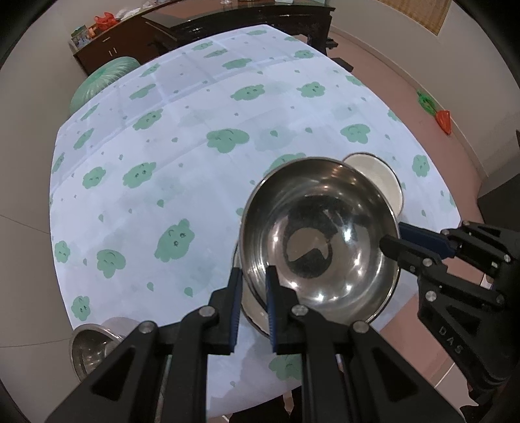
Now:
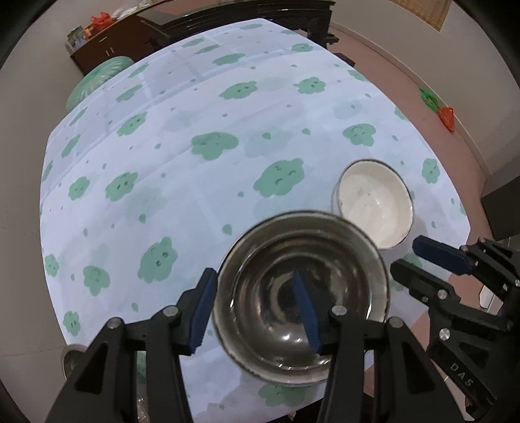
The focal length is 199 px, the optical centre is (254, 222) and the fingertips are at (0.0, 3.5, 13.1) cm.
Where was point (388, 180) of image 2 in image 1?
[380, 171]
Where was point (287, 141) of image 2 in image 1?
[291, 138]
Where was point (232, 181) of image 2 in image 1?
[244, 171]
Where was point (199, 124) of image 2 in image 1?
[212, 122]
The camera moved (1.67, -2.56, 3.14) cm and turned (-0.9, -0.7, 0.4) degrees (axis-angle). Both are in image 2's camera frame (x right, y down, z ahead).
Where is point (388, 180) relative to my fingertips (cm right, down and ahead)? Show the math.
In image 1: (380, 171)
Lens distortion: too large to triangulate
Estimated depth ≈ 20.2 cm
Right of the camera ≈ 16.6 cm
Down from the camera ≈ -5.2 cm
From the fingertips = (right, down, depth) - fingertips = (16.6, -5.2, 20.2) - (0.0, 3.5, 13.1) = (16.6, -8.7, 7.1) cm
Between the fingers? no
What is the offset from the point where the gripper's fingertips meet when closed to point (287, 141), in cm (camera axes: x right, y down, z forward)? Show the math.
In image 1: (291, 138)
Lens distortion: small
With the camera's turn undone = (291, 138) rotated by (0.9, 0.7, -0.4) degrees = (293, 134)
Disparity in y = 134 - 141 = -7 px, too small to triangulate
Estimated depth ≈ 25.5 cm
Right of the camera ≈ 4.5 cm
Down from the camera ≈ -11.2 cm
From the fingertips = (right, down, depth) - fingertips = (4.5, -11.2, 25.5) - (0.0, 3.5, 13.1) = (4.5, -14.7, 12.4) cm
Between the fingers? no
